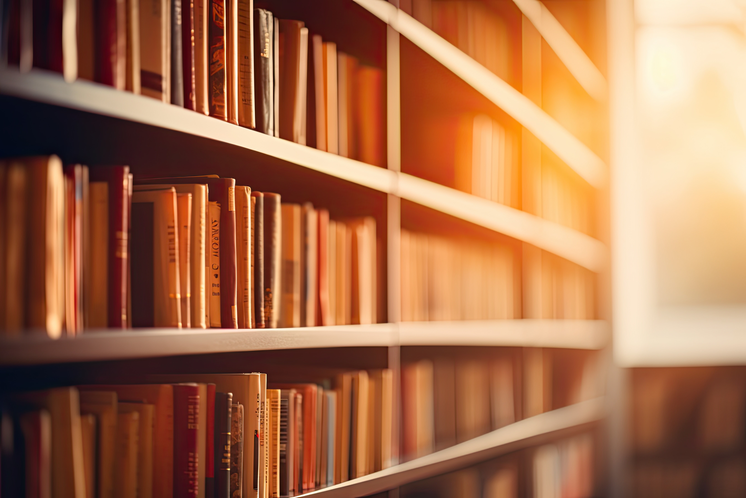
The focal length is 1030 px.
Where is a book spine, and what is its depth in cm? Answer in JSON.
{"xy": [227, 256], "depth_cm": 160.3}
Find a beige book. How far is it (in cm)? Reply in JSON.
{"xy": [46, 246], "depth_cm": 130.8}
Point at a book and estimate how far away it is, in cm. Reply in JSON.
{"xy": [115, 240], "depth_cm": 141.0}
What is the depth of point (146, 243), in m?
1.490
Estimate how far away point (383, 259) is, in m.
2.054
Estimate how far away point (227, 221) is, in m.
1.606
